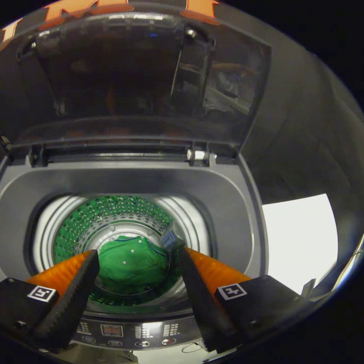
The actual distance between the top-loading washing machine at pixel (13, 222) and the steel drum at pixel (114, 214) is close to 6.2 in.
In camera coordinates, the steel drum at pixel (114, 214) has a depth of 9.2 in.
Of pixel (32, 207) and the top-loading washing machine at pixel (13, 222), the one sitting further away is pixel (32, 207).
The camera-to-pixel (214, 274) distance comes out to 4.0 in.
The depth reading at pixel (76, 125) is 6.5 in.
